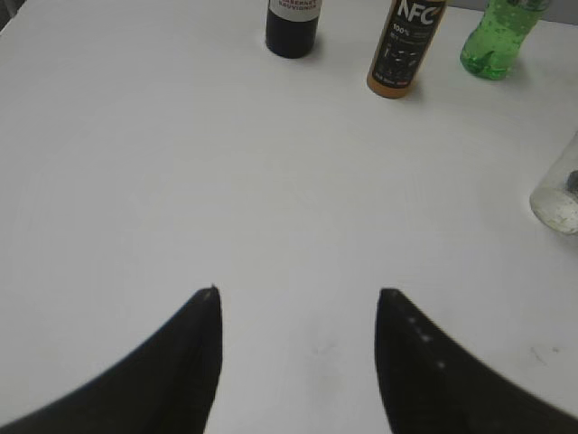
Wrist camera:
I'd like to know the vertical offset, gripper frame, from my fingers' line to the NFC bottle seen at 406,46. up by 64 mm
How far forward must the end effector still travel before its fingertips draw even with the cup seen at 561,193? 285 mm
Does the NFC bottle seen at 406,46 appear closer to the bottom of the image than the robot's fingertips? no
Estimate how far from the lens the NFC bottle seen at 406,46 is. 461 mm
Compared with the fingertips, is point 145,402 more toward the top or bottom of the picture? bottom
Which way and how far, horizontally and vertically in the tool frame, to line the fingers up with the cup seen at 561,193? right by 241 mm, down by 61 mm
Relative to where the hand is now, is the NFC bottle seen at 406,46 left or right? right
